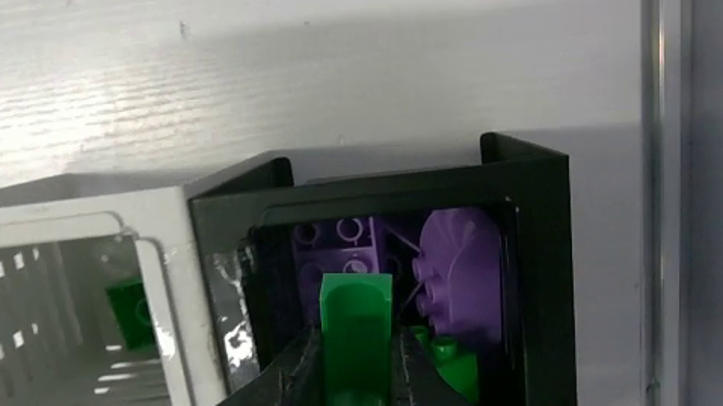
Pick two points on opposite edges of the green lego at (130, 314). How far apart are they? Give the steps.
Actual size ≈ 3.2 cm
Endpoints: (122, 281), (139, 348)
Size in pixels = sqrt((139 - 122)^2 + (348 - 281)^2) = 69 px
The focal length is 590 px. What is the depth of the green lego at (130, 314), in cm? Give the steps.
Depth = focal length * actual size / size in pixels = 590 * 3.2 / 69 = 27.4 cm
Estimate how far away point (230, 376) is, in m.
0.181
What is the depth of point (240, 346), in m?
0.179
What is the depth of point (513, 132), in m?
0.286
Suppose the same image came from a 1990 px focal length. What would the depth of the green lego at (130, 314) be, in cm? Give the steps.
Depth = focal length * actual size / size in pixels = 1990 * 3.2 / 69 = 92.3 cm
